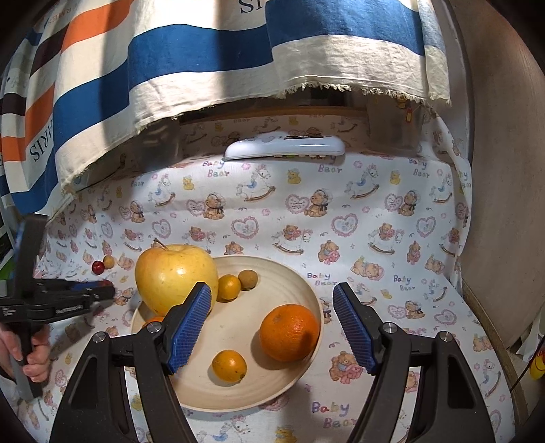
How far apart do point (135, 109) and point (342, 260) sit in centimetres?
31.6

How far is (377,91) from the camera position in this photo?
0.450ft

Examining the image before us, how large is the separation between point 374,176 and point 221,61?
0.24 m

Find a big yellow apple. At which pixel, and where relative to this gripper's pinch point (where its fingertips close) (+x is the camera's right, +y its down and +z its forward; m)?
(175, 281), offset (-0.086, 0.008, 0.035)

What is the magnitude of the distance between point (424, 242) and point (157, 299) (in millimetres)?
347

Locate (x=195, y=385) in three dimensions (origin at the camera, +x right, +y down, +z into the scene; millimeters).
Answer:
(-67, 134, 135)

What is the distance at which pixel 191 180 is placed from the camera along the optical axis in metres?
0.25

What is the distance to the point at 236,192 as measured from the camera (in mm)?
249

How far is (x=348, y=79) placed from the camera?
0.441 ft

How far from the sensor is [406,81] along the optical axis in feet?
0.41

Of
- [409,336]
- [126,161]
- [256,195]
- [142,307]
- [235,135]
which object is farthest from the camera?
[126,161]

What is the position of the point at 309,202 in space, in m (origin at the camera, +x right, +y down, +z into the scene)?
(0.045, -0.034, 0.251)

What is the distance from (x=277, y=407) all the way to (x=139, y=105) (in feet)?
0.98

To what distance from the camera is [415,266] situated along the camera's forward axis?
0.26 metres

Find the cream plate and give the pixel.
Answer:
(272, 384)

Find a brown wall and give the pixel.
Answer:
(504, 170)

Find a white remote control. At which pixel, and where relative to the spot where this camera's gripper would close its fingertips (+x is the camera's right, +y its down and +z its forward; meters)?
[284, 148], offset (0.012, -0.126, 0.088)

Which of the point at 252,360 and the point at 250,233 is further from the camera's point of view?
the point at 250,233

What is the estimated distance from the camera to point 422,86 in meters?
0.12

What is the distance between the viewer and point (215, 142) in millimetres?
326

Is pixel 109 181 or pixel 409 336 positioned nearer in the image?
pixel 409 336
